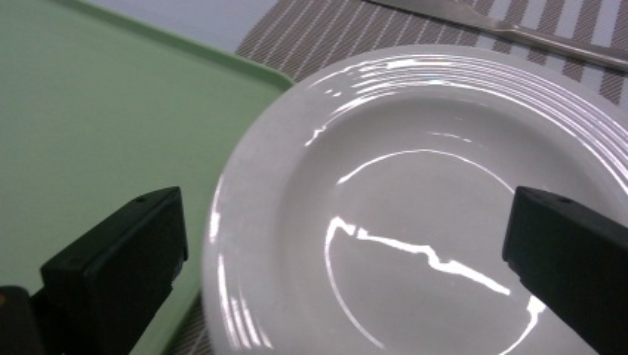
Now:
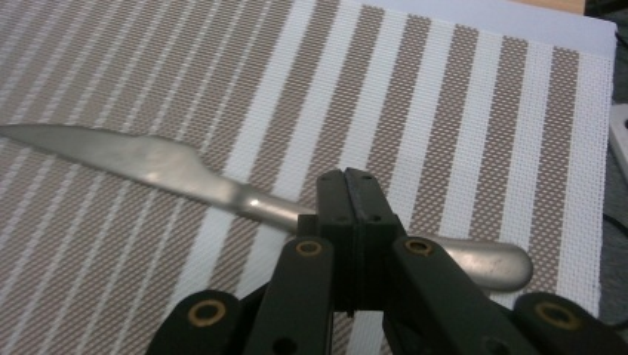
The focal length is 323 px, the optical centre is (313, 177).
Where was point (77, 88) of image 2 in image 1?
out of view
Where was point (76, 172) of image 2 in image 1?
[399, 12]
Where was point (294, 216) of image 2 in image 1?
[539, 36]
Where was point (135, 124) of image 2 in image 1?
out of view
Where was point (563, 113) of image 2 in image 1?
out of view
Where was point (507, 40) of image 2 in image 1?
out of view
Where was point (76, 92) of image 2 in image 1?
out of view
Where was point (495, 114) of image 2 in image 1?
out of view
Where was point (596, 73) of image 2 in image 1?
out of view
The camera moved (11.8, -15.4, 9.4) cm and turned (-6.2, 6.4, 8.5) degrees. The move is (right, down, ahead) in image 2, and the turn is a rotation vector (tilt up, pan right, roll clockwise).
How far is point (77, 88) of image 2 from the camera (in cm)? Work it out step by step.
Same point in image 1: out of view, so can't triangulate
Depth ≈ 14.9 cm
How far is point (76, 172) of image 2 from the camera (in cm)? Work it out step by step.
Same point in image 1: (399, 12)
Lens distortion: small
Corrected for the turn = (399, 12) rotated by (6.2, -6.4, -8.5) degrees = (337, -40)
Parallax in x = 337 − 76 = 261 px
Pixels from centre = 337 − 313 = 24 px
Depth = (focal length × move right − pixels from centre × move ahead) / parallax = (323 × 11.8 − 24 × 9.4) / 261 = (3811.4 − 225.6) / 261 = 3585.8 / 261 = 13.7 cm
